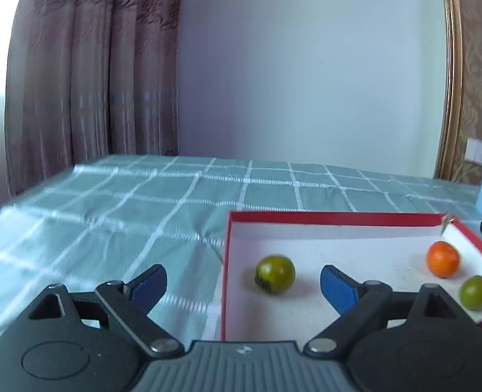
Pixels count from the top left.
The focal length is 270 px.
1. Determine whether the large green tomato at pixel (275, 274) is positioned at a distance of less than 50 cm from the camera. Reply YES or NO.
YES
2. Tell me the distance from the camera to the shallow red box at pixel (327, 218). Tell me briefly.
I'd estimate 30.3 cm.
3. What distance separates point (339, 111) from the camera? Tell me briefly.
103.4 cm or so.
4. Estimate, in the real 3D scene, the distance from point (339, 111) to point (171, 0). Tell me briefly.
Best guess: 97.0 cm.
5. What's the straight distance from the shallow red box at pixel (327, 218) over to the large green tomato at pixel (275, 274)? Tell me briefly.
Estimated: 12.6 cm.
